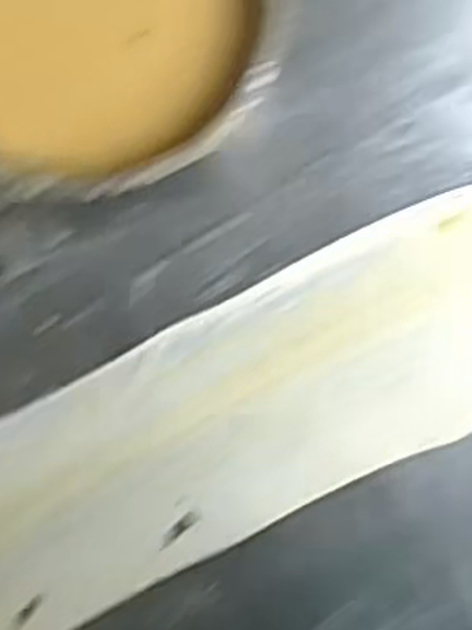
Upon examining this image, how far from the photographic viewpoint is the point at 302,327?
45.0 cm

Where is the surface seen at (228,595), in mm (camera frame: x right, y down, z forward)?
(-2, 129, 457)

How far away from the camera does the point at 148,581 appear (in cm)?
45.9

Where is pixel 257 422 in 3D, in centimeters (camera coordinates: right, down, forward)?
(1.1, 4.9, 45.1)

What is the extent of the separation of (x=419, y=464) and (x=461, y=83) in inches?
7.25

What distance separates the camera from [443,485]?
0.445 metres

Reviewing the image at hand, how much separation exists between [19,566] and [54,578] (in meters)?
0.017

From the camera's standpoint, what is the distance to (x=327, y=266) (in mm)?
450

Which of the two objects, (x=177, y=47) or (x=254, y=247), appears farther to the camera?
(x=254, y=247)

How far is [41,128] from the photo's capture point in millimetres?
404

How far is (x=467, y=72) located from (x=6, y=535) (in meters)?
0.308

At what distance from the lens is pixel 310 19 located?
0.452 meters

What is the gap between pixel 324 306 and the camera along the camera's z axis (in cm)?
44.9

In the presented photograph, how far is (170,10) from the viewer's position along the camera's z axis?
0.408m

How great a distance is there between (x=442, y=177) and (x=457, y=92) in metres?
0.043

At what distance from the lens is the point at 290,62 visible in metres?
0.454

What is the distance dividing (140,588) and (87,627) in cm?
3.0

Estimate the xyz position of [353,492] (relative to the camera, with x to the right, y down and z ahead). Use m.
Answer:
(0.055, 0.082, 0.448)

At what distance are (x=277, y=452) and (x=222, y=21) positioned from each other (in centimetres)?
19.8

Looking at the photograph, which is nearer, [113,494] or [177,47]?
[177,47]
